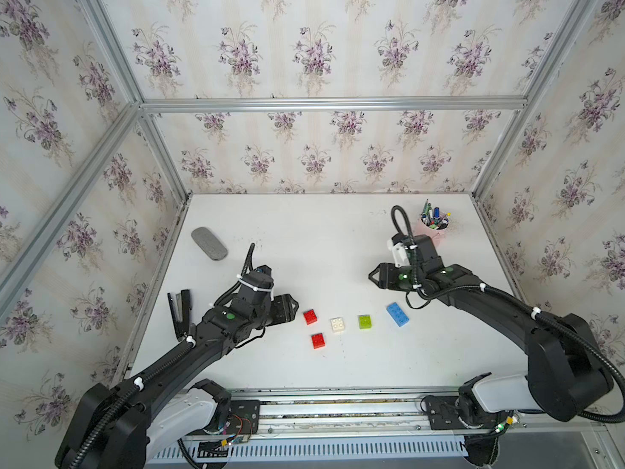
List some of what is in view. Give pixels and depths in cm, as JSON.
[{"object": "blue long lego brick", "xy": [400, 317], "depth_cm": 89.5}, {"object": "coloured pens in cup", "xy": [431, 216], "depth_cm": 102.6}]
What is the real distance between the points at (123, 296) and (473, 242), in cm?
112.9
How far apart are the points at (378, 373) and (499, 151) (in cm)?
84.9
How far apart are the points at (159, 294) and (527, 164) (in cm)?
123.0
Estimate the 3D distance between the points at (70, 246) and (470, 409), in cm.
95.6
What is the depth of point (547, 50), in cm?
86.3
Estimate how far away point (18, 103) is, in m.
0.594
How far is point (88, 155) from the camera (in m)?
0.758
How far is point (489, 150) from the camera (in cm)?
113.2
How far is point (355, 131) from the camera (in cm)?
107.1
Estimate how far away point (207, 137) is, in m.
1.063
